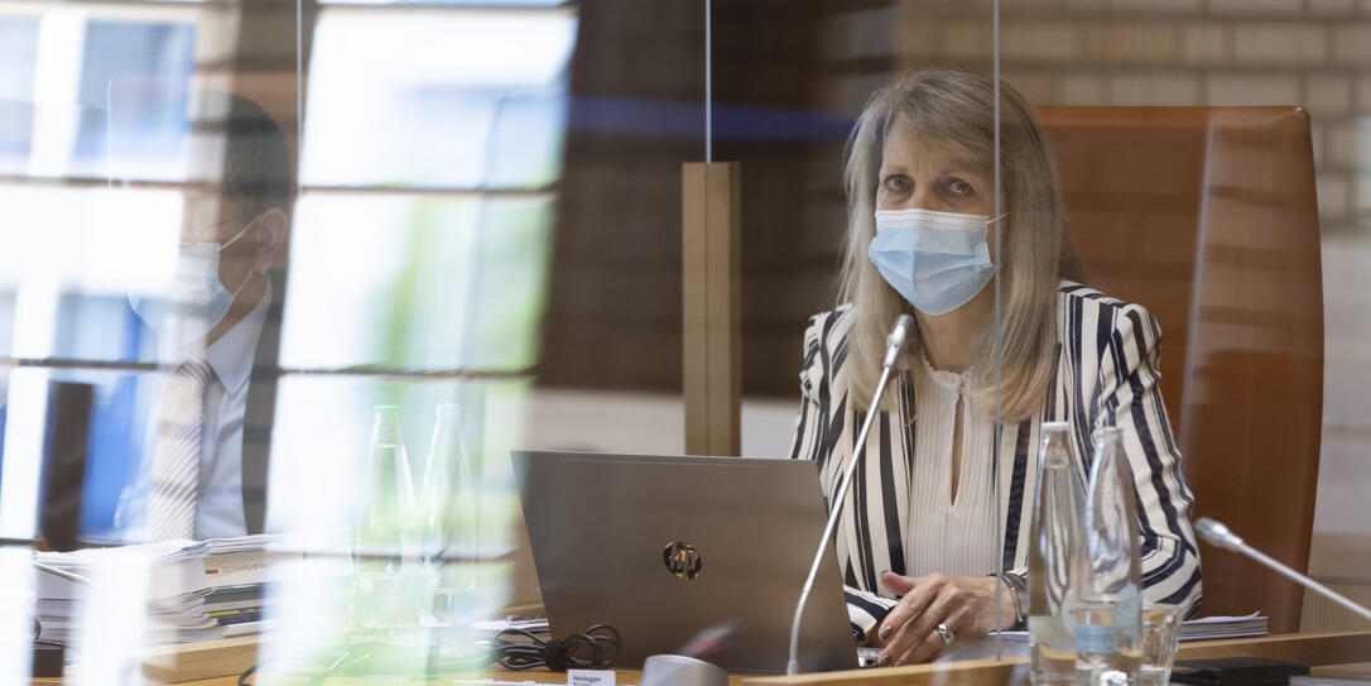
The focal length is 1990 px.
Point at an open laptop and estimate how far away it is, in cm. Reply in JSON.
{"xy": [686, 556], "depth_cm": 200.3}
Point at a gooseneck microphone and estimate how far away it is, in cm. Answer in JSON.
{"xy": [846, 481], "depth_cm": 216.9}
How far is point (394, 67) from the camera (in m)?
2.54
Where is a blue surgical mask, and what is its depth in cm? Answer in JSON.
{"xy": [933, 257], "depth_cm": 223.4}
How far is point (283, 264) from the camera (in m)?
2.44
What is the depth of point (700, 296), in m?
2.62
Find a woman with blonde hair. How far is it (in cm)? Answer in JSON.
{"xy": [956, 378], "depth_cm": 229.6}
